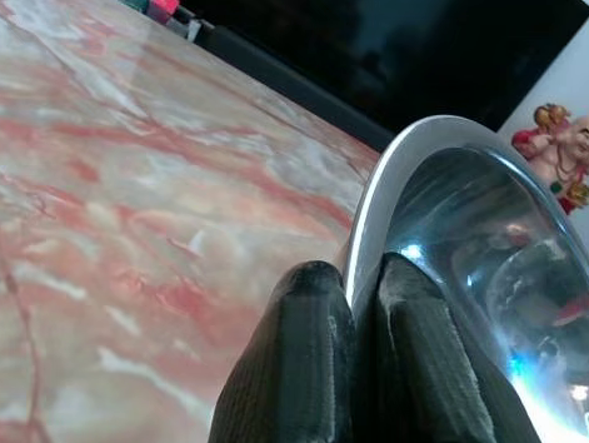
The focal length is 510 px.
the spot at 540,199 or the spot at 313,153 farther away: the spot at 313,153
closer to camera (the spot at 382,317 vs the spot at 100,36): the spot at 382,317
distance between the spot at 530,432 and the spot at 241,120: 59 cm
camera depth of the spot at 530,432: 6 cm
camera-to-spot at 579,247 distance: 19 cm
